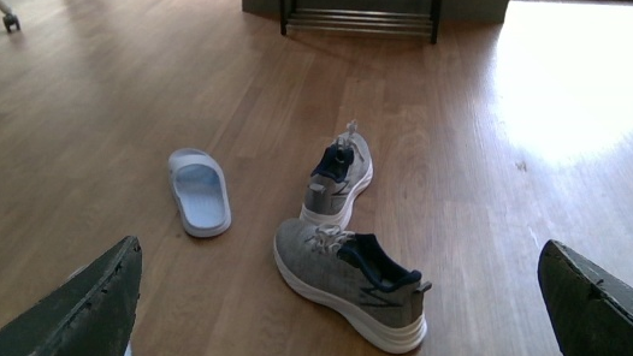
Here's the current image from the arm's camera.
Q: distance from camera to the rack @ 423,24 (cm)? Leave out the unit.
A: 161.6
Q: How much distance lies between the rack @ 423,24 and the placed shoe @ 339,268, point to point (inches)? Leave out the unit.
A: 46.8
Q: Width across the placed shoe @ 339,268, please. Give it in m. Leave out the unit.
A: 0.107
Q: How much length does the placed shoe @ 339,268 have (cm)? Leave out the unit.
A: 24.7
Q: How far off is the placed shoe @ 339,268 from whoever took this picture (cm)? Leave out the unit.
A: 63.6
